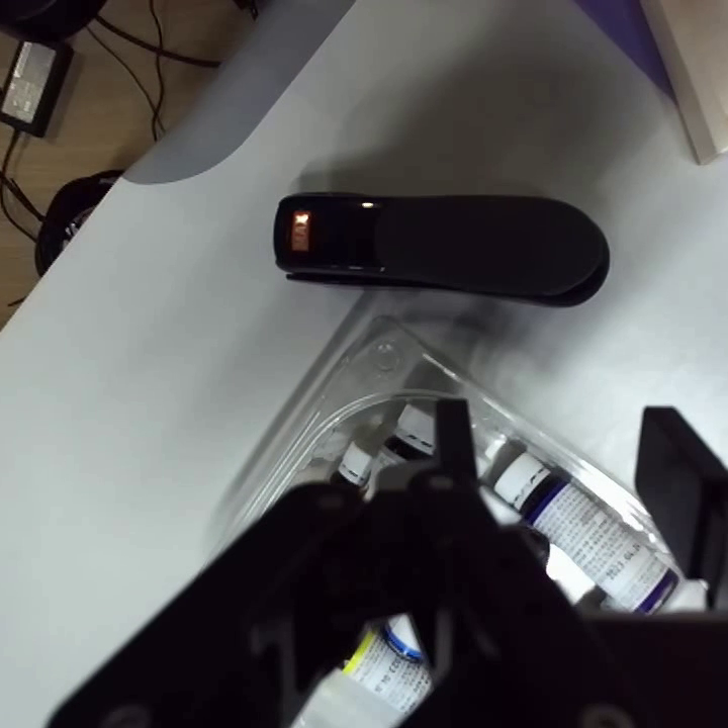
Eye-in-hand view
1. Is the black stapler at (517, 249) wider than 60 millimeters in width?
No.
2. hey, quick one: which side does the black stapler at (517, 249) need to scoot toward to be centred horizontally in the picture?
left
